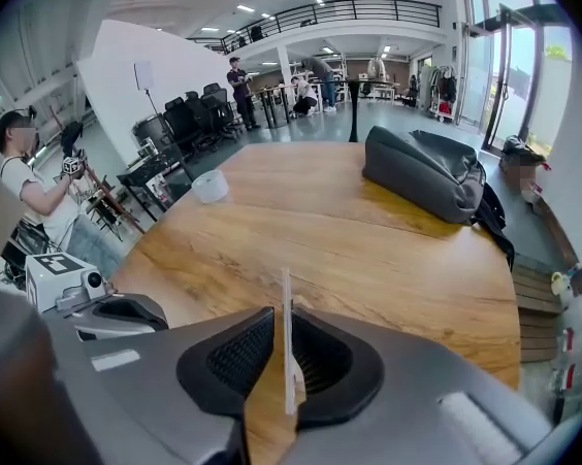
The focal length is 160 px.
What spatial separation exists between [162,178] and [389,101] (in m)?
6.47

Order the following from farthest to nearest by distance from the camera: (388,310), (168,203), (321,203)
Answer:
(168,203), (321,203), (388,310)

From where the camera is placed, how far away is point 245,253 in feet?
1.01

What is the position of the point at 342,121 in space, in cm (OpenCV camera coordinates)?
(101.6, -215.6, 257.8)

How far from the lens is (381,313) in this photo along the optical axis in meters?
0.20

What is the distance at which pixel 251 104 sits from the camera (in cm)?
263.4

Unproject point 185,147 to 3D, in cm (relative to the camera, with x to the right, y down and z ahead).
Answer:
(-176.1, -142.5, 209.0)

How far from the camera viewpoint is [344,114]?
2919 mm

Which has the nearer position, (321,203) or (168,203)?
(321,203)

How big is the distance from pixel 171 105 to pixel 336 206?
125.04 inches

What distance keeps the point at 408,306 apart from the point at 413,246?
0.386 feet

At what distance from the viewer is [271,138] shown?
2.34 meters

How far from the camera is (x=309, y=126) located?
100.47 inches

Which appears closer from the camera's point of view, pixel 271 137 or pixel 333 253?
pixel 333 253

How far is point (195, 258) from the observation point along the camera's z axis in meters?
0.32

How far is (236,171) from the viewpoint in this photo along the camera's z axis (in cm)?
56.0

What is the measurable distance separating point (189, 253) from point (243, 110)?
353.9 cm

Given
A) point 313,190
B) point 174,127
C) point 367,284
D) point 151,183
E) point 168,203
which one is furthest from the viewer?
point 174,127

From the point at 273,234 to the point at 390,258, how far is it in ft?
0.76

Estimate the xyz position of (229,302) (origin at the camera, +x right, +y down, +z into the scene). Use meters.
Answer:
(-0.105, 0.122, 0.244)

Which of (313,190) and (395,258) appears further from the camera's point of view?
(313,190)

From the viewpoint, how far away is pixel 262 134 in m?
2.56

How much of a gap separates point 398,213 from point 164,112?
130.31 inches
